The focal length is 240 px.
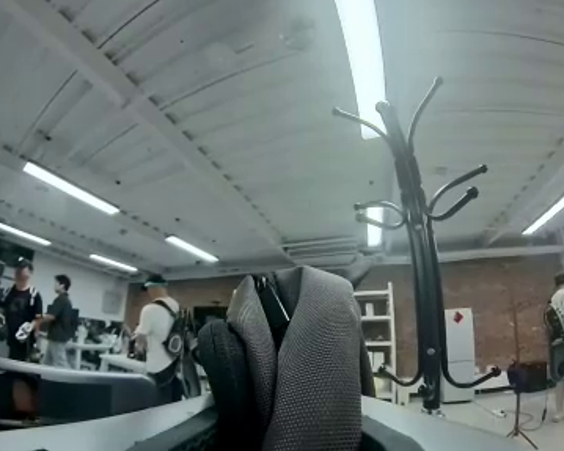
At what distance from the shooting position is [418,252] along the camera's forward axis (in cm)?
42.5

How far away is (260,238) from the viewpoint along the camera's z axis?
4045 mm

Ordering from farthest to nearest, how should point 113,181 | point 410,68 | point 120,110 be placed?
point 113,181, point 120,110, point 410,68

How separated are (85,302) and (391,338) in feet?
18.517

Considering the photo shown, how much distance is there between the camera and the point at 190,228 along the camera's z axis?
148.35 inches

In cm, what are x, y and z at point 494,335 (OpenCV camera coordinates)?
(343.9, 157.8, 278.2)

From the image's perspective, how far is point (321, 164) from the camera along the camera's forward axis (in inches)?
98.99

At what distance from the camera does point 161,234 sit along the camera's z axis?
388.0 cm

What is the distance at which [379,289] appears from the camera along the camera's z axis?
379.6 centimetres

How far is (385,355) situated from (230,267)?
127.21 inches

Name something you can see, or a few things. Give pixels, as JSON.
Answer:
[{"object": "grey mesh strap", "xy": [291, 392]}]

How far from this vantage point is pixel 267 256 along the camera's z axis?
15.542 feet

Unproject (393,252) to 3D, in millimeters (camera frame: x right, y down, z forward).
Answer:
(1895, 406, 3820)

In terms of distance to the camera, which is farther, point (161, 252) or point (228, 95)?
point (161, 252)

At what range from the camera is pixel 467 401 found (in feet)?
8.053

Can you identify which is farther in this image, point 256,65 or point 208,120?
point 208,120

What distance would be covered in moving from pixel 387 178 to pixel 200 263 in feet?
11.921

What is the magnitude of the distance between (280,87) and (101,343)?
4.168 metres
